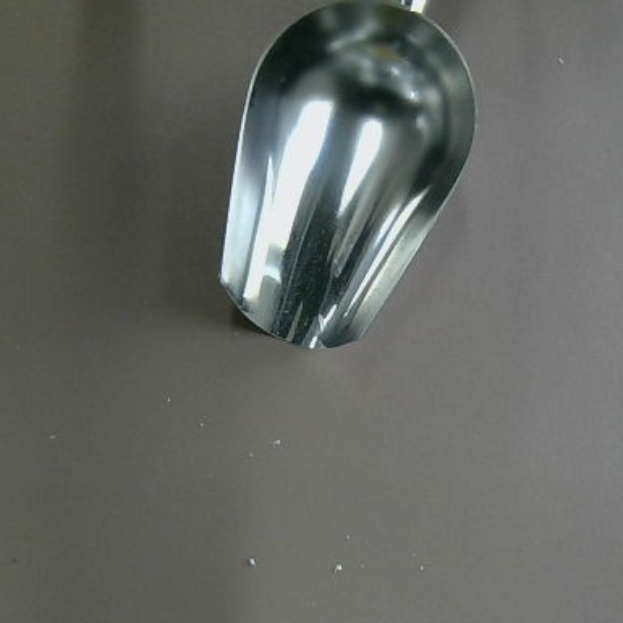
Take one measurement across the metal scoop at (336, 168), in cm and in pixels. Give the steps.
Actual span ≈ 9.1 cm
Edges: (239, 152), (451, 189)
Span in the image = √((451 − 239)² + (189 − 152)²) = 215 px
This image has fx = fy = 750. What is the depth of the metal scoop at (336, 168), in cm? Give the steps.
Depth = focal length × actual span / span in the image = 750 × 9.1 / 215 = 31.7 cm
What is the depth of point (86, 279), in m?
0.343
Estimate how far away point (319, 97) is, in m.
0.326
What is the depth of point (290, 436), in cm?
34.4
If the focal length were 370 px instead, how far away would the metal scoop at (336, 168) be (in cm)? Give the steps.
Depth = focal length × actual span / span in the image = 370 × 9.1 / 215 = 15.7 cm
